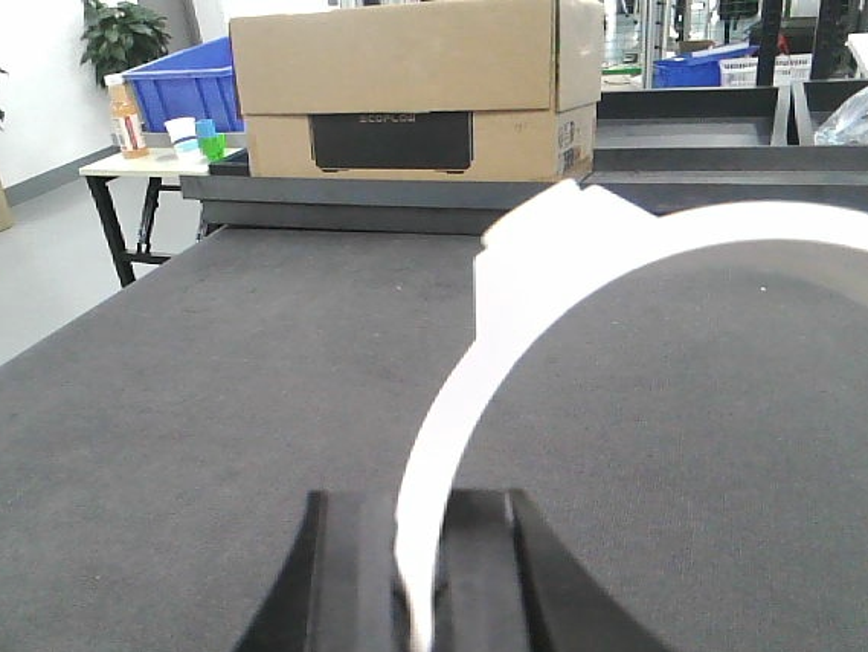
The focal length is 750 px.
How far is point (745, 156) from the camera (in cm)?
106.8
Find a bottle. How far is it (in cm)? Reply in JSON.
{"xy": [125, 113], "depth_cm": 191.2}
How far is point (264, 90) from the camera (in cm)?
109.9
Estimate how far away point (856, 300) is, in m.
0.126
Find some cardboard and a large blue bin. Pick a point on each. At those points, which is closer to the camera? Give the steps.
Cardboard: at (511, 67), depth ≈ 94.9 cm
Large blue bin: at (189, 83), depth ≈ 189.2 cm
Compare the depths: 94.9 < 189.2
Closer: cardboard
